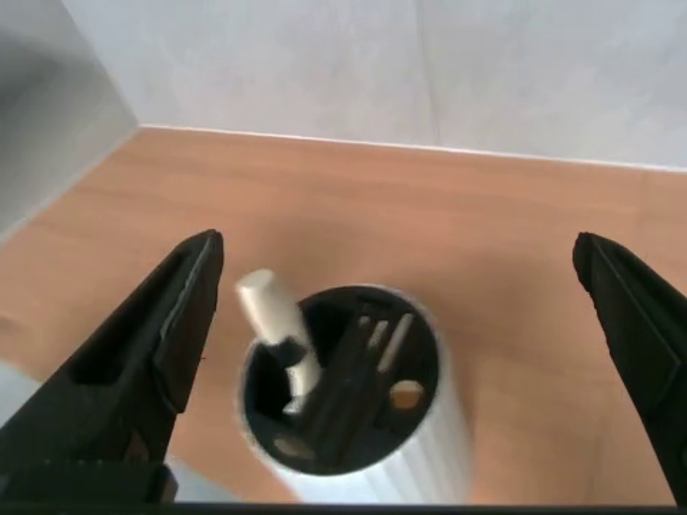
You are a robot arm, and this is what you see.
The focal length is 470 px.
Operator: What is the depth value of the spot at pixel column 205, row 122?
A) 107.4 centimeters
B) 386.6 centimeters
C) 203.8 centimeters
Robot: A) 107.4 centimeters
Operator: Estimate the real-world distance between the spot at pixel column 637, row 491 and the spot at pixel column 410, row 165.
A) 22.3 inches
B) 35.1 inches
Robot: A) 22.3 inches
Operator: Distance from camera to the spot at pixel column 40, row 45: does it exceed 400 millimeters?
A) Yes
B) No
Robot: A) Yes
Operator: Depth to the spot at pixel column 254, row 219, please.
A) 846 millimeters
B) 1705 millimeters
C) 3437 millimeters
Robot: A) 846 millimeters
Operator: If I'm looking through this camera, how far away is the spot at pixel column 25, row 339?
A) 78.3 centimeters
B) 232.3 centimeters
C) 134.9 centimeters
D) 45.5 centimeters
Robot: A) 78.3 centimeters
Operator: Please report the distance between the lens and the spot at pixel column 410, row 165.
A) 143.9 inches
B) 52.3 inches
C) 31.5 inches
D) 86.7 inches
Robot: C) 31.5 inches
